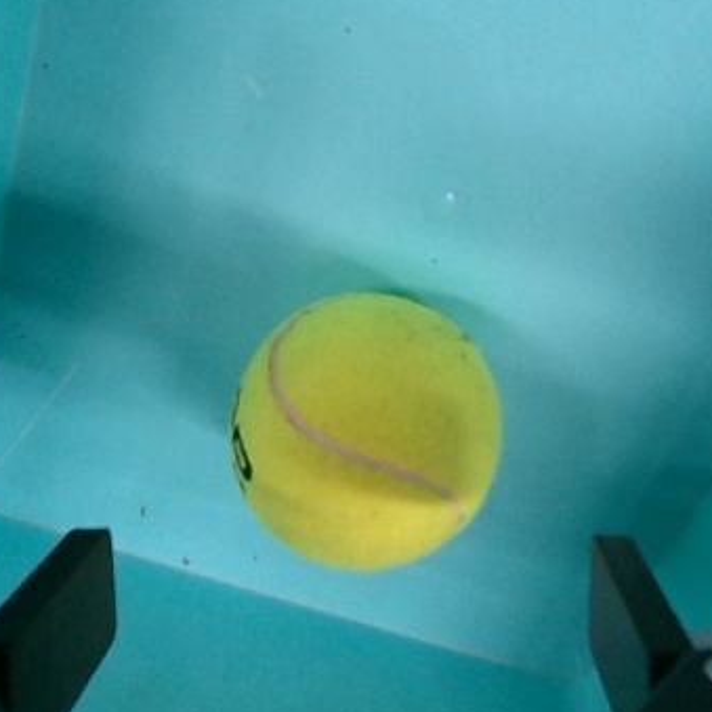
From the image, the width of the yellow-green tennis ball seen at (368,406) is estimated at 6.0 centimeters.
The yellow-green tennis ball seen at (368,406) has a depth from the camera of 17.0 centimeters.
